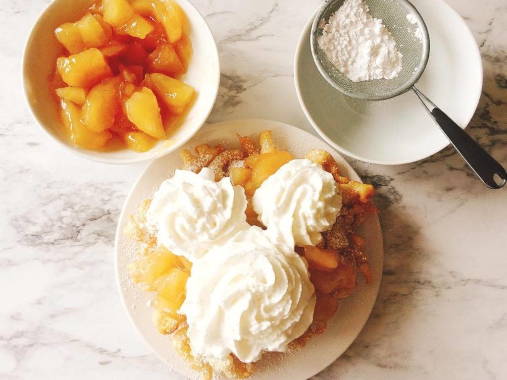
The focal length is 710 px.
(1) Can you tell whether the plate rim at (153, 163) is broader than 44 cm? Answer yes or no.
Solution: No.
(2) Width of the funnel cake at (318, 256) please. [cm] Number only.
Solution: 18.9
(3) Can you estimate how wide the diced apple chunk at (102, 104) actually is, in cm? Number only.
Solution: 2.5
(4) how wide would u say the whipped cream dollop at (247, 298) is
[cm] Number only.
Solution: 9.7
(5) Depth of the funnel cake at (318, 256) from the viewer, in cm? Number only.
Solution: 51.9
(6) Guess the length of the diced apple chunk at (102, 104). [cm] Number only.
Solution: 4.2
